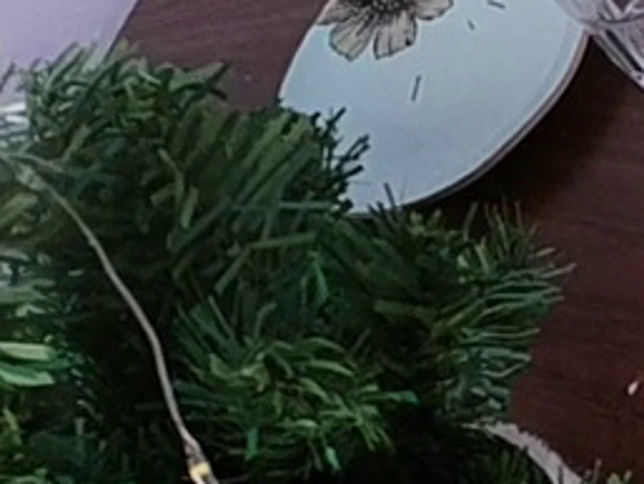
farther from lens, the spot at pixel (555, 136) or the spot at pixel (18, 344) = the spot at pixel (555, 136)
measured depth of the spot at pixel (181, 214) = 6 inches
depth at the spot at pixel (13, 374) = 4 inches
